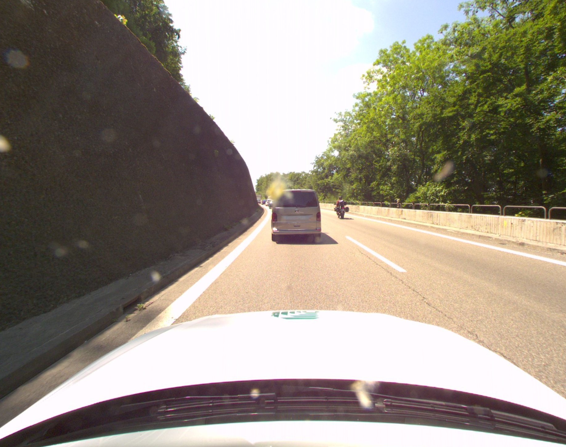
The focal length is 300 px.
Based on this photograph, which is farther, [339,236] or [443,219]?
[443,219]

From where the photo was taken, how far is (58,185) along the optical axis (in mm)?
4618

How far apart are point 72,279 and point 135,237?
6.13 ft

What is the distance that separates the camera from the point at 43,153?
4.43 meters

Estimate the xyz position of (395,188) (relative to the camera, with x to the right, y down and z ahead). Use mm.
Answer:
(11688, -3618, 30209)

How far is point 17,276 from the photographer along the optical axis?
12.0ft

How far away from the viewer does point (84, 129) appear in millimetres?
5536

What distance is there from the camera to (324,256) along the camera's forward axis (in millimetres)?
8079

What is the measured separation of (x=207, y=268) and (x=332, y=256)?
3258 mm

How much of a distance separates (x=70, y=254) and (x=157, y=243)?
103 inches

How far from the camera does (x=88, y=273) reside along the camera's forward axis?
478cm

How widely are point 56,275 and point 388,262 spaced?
648cm

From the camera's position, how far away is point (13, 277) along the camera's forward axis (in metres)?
3.62

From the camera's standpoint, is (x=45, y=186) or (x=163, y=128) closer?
(x=45, y=186)

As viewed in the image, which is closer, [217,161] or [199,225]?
[199,225]

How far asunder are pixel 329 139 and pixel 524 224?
1865 inches

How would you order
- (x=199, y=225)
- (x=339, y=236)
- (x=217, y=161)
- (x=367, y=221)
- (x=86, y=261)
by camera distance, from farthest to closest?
(x=367, y=221) → (x=217, y=161) → (x=339, y=236) → (x=199, y=225) → (x=86, y=261)

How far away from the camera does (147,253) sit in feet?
21.6

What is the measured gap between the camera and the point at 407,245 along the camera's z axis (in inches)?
389

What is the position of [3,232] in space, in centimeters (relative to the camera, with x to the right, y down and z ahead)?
(-326, 9, 360)

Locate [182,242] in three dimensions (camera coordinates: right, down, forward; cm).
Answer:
(-286, 50, 864)

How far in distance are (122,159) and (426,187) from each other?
1016 inches

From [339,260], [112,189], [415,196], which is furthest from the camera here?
[415,196]
